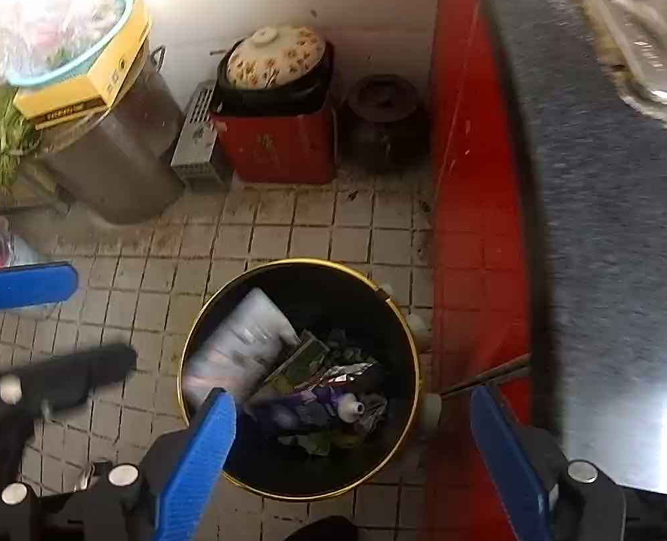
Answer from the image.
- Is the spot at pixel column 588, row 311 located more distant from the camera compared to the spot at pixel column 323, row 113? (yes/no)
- no
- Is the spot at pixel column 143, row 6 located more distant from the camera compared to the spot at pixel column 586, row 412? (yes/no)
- yes
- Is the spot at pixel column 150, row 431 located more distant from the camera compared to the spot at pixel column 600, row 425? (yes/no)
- yes
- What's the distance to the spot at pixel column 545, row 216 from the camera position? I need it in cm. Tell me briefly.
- About 13.3 cm.
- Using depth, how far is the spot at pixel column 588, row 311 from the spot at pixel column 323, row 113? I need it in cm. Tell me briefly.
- ~80.1 cm
